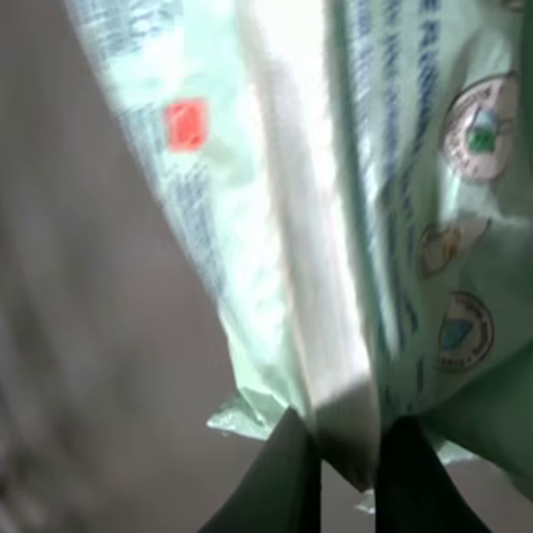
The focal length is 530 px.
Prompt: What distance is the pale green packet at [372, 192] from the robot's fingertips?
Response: I estimate 4.9 cm.

